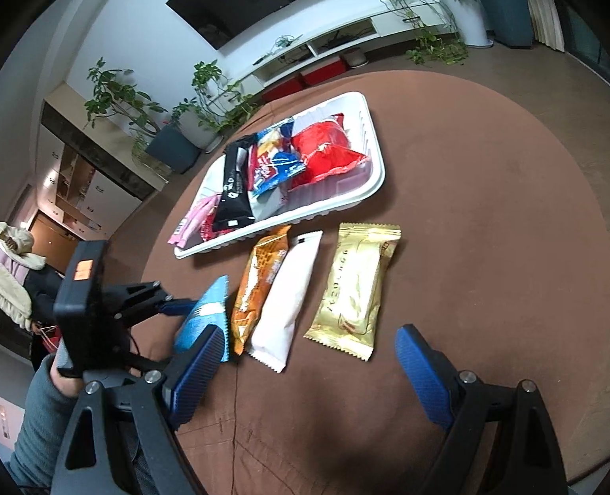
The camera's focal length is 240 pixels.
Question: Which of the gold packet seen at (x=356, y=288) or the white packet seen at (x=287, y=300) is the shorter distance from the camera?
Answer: the gold packet

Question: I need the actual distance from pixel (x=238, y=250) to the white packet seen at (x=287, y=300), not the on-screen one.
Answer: 11.1 cm

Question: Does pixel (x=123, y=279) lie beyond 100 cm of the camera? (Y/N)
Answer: Y

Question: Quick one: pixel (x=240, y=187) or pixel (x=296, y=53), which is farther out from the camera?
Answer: pixel (x=296, y=53)

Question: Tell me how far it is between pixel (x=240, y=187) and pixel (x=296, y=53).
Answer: 215.2 cm

